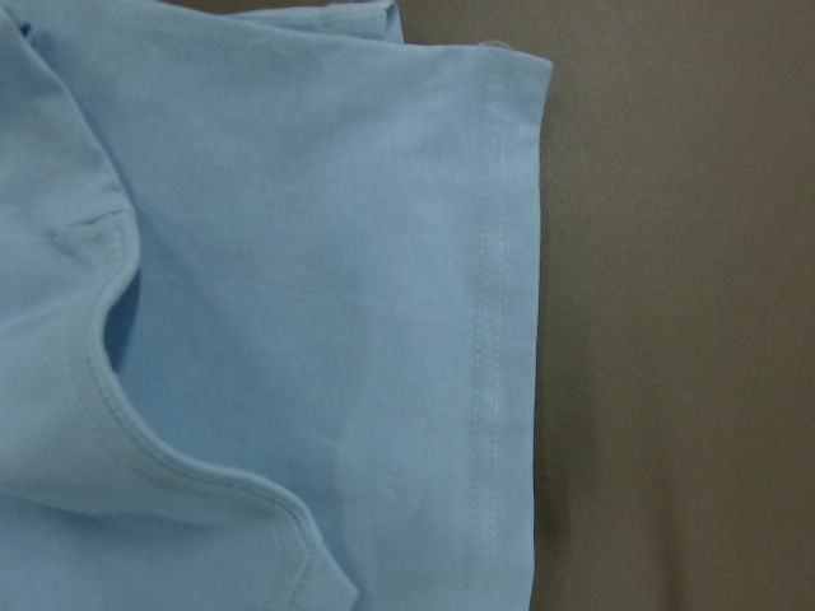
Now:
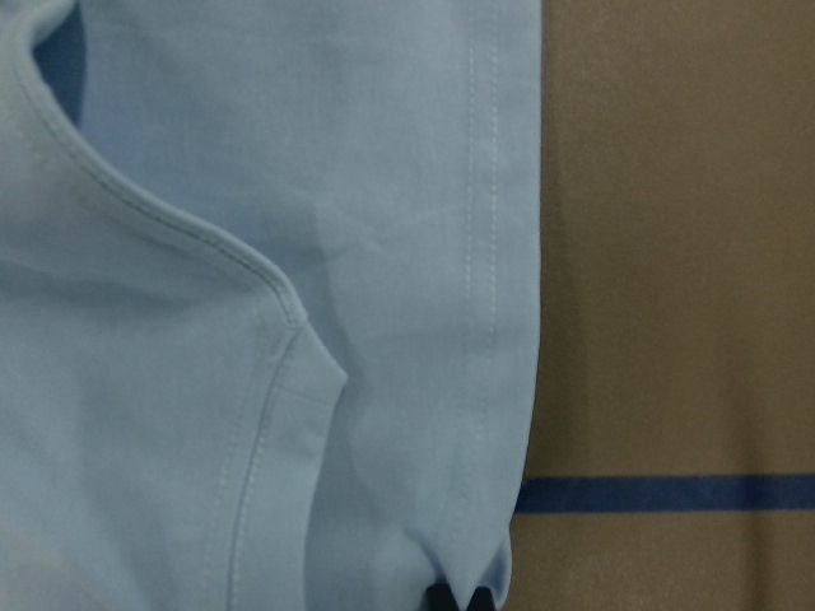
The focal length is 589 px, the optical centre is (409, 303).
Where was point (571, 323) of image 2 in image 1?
[560, 564]
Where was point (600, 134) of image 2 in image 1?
[587, 391]
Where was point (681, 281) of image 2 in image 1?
[658, 529]
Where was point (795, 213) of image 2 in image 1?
[753, 470]
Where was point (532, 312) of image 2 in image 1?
[527, 557]
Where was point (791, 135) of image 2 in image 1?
[748, 401]
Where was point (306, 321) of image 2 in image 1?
[322, 559]
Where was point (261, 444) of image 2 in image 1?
out of view
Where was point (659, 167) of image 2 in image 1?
[637, 423]
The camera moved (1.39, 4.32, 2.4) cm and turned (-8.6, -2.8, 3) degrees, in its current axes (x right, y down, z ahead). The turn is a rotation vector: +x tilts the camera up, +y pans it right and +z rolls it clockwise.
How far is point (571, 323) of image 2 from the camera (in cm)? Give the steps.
Same point in image 1: (560, 564)
Lens distortion: small
Without the rotation = (560, 564) rotated by (8.6, 2.8, -3) degrees = (593, 458)
Disparity in y = 458 − 323 = 135 px
Pixels from centre = 458 − 303 = 155 px
Depth = (focal length × move down − pixels from centre × move ahead) / disparity = (589 × 4.32 − 155 × 2.4) / 135 = (2544.48 − 372) / 135 = 2172.48 / 135 = 16.1 cm
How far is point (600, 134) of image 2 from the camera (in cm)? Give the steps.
Same point in image 1: (587, 391)
Lens distortion: small
Without the rotation = (587, 391) rotated by (8.6, 2.8, -3) degrees = (619, 292)
Disparity in y = 292 − 134 = 158 px
Pixels from centre = 292 − 303 = -11 px
Depth = (focal length × move down − pixels from centre × move ahead) / disparity = (589 × 4.32 − (-11) × 2.4) / 158 = (2544.48 − (-26.4)) / 158 = 2570.88 / 158 = 16.3 cm
